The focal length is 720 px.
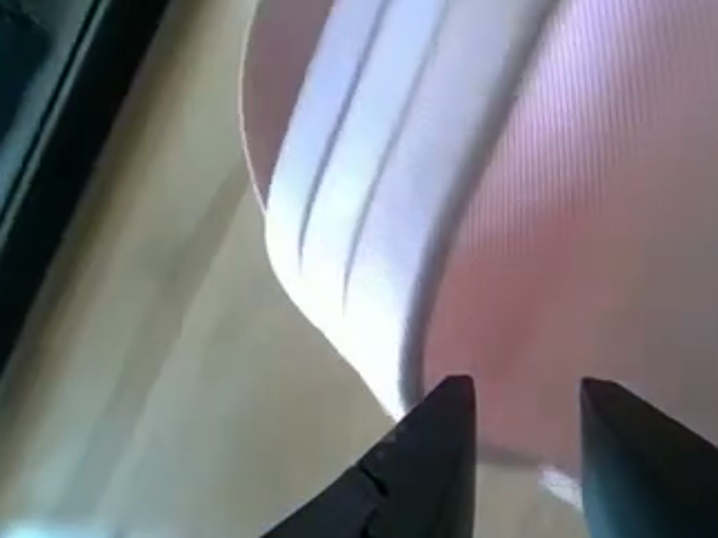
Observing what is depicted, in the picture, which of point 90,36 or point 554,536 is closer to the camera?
point 554,536

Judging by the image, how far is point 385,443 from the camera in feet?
0.265

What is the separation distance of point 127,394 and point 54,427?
47 mm

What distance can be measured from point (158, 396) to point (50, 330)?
8.5 cm

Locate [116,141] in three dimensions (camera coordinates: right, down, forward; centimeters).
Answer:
(-9.5, -5.1, 30.7)

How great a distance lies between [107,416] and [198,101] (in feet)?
0.382

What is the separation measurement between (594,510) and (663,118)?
84 millimetres

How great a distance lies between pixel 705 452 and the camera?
7.3 cm

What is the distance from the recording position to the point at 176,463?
23.4 cm

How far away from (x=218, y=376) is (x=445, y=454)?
0.162 meters

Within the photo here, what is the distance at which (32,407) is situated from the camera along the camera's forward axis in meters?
0.302

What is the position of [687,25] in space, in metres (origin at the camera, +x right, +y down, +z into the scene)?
(0.065, -0.048, 0.135)

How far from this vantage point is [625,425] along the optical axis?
8.2 centimetres

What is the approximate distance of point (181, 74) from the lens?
286mm

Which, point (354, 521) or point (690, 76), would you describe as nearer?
point (354, 521)

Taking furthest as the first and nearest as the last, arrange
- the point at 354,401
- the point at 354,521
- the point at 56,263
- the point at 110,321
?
the point at 56,263
the point at 110,321
the point at 354,401
the point at 354,521

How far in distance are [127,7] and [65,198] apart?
0.080 metres

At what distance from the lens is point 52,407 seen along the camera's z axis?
0.958 feet

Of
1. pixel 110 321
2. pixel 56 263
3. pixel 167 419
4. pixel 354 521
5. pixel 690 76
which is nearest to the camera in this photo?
pixel 354 521

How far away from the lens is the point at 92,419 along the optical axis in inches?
10.71

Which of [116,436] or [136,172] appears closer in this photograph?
[116,436]

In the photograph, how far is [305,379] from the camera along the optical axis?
204mm

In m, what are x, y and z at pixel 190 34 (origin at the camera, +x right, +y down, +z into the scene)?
(-0.063, -0.089, 0.289)
